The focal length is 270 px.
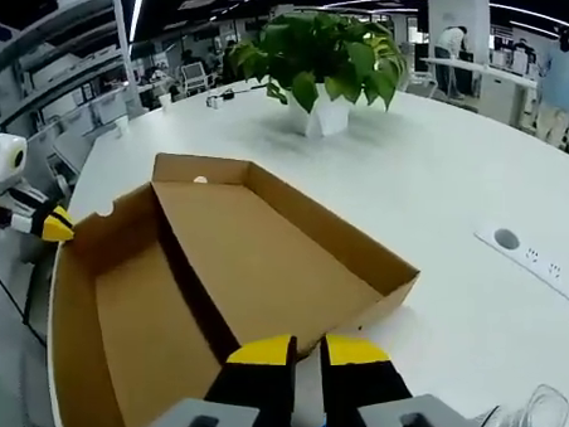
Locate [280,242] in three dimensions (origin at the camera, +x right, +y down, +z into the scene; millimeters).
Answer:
(-5, 30, 271)

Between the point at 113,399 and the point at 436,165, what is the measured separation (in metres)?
0.577

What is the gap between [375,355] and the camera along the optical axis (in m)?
0.084

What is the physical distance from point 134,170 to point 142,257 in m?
0.386

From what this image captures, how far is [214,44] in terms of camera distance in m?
5.407

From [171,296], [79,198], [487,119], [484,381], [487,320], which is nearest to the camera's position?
[484,381]

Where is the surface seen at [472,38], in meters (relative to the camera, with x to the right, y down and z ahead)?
(3.382, -3.326, 3.176)

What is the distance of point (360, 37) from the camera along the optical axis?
42.3 cm

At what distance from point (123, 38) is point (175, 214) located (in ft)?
6.978

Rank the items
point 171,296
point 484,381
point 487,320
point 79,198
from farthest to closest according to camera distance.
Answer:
point 79,198
point 171,296
point 487,320
point 484,381

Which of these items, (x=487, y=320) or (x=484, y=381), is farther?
(x=487, y=320)

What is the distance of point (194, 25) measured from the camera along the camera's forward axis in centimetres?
500.0

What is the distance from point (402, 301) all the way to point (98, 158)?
3.564 feet

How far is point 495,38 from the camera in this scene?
326.2cm

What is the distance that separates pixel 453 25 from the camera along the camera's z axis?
330.5cm

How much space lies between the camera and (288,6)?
5.125 m

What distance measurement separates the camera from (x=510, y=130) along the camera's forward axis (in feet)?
1.780

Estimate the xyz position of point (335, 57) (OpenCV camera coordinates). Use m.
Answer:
(0.091, -0.299, 0.437)

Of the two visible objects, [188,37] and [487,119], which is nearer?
[487,119]

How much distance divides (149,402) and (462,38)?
18.310ft

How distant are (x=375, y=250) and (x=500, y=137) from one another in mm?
592

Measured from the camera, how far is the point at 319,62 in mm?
445
